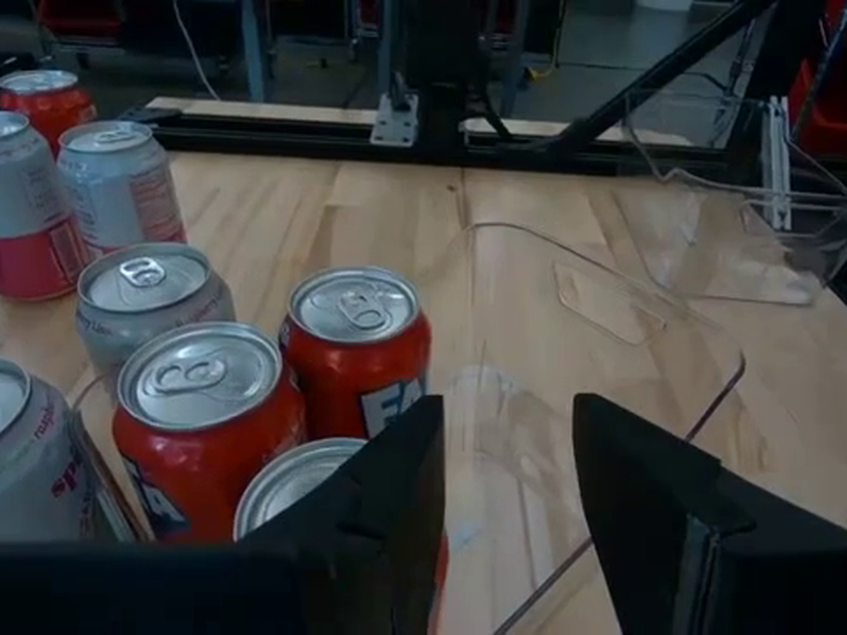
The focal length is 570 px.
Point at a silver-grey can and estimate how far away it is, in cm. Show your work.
Position in the image: (154, 290)
Endpoints: (83, 341), (209, 263)
Apparent span = sqrt((209 - 83)^2 + (341 - 263)^2) = 148 px
Real span ≈ 6.2 cm
Distance from the camera = focal length * real span / apparent span = 570 * 6.2 / 148 = 23.9 cm
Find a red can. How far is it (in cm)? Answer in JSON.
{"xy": [353, 337], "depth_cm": 22.2}
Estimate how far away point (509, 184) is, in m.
0.65
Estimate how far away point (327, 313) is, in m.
0.23
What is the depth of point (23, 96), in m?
0.43
